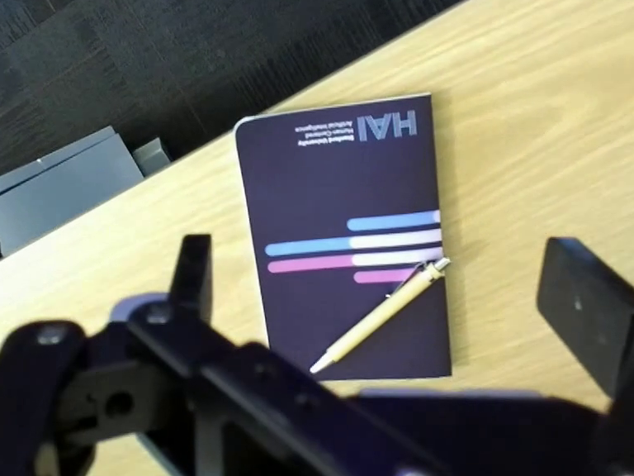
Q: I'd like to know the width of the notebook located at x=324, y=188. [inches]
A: 5.3
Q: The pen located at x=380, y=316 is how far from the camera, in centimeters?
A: 44.7
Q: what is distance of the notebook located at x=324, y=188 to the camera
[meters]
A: 0.430
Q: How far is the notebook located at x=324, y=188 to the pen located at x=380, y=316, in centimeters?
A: 10.4
